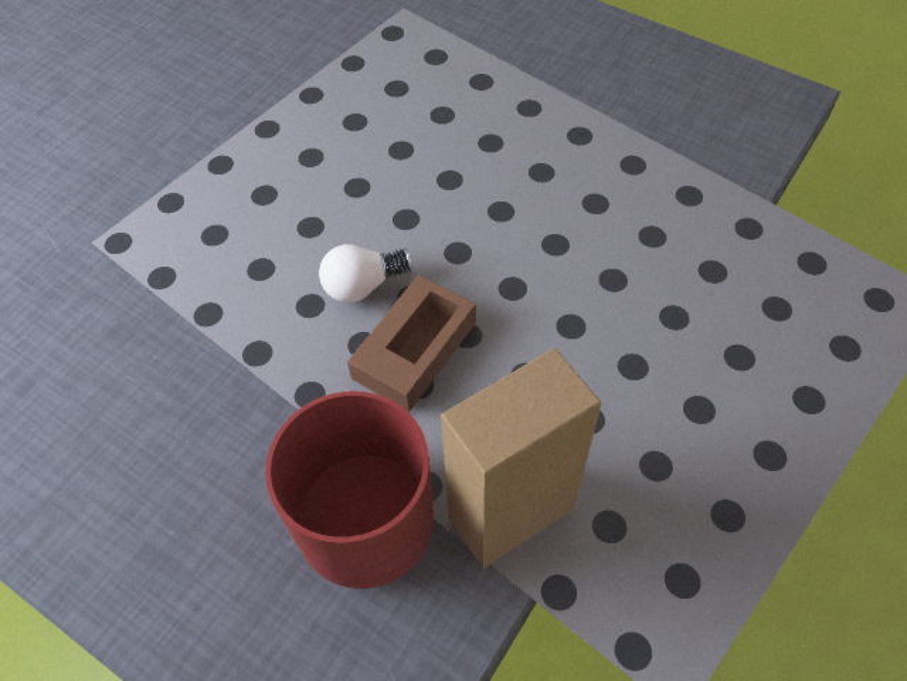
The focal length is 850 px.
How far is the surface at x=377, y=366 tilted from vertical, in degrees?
90
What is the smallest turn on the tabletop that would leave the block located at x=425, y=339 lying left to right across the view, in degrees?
57
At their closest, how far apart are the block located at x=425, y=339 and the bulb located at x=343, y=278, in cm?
0.7
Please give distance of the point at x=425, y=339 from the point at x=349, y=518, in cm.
12.0
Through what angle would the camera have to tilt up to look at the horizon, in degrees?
58
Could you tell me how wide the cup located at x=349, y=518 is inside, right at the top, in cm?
7.1
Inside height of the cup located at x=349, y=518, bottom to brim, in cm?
6.8
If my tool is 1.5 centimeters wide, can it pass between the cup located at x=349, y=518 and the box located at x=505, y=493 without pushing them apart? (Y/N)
N
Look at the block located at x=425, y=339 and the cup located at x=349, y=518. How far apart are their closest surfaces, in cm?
3.1
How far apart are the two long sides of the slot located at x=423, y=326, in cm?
2.1
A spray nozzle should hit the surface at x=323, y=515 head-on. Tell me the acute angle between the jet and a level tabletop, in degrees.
90
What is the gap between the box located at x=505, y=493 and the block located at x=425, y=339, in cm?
6.6
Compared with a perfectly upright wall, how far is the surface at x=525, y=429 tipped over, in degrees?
90
